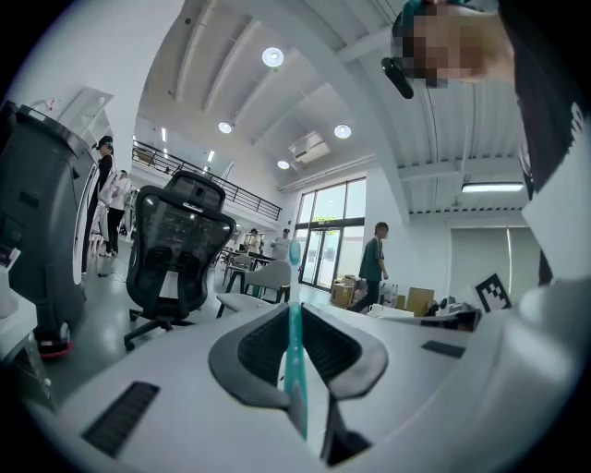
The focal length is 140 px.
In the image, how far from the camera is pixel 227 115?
13.450 feet

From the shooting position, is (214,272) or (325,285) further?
(325,285)

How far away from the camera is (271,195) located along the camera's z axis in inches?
262.64

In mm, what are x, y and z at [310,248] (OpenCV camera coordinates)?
(676, 534, 5435)

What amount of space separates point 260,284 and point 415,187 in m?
3.09

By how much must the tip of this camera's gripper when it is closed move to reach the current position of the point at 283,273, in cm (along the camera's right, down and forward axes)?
(-8.9, 27.5, 105.4)

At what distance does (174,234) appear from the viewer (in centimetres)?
56.0

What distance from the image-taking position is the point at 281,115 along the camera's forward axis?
3.93 metres

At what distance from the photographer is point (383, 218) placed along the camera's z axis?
3566 mm

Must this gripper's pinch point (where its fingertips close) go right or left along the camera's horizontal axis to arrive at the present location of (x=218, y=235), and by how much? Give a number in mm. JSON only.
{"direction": "left", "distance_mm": 415}

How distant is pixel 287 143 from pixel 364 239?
462.8 centimetres

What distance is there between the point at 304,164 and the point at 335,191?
73.88 inches

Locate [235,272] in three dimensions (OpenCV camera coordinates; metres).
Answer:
(-0.470, 0.300, 1.076)

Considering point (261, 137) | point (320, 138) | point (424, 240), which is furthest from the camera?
point (261, 137)

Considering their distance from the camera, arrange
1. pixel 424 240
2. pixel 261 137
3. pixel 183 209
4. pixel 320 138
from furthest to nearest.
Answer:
pixel 261 137 > pixel 320 138 > pixel 424 240 > pixel 183 209

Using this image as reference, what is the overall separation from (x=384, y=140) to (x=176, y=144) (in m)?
6.49

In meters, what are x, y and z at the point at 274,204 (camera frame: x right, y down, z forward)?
(-0.923, -1.515, 6.736)

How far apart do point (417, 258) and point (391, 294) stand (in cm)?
115.3

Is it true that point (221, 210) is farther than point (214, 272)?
No

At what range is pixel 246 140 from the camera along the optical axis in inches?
205.88

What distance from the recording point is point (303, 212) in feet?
20.28

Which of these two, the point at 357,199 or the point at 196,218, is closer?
the point at 196,218

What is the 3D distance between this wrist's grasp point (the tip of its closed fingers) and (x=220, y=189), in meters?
0.72

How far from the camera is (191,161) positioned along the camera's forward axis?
4.44 meters

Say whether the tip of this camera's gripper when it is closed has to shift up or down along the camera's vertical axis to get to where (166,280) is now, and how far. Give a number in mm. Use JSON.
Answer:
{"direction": "down", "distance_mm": 173}

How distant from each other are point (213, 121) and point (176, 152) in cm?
186.8

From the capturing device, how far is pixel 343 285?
3.48 metres
